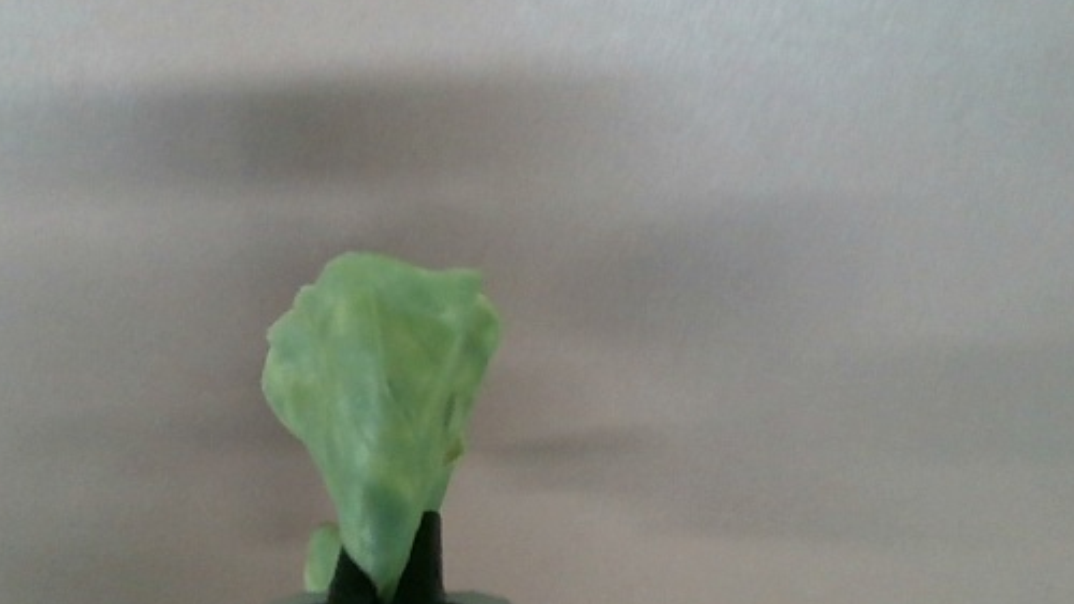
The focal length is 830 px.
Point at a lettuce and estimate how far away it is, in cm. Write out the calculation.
Pixel: (385, 398)
Edge pixels: (345, 552), (396, 258)
Size in pixels = √((396 - 345)² + (552 - 258)²) = 298 px
True size ≈ 5.2 cm
Depth = focal length · true size / size in pixels = 830 · 5.2 / 298 = 14.5 cm
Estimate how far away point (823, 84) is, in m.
0.224
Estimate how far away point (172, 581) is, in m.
0.284
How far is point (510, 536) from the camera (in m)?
0.265
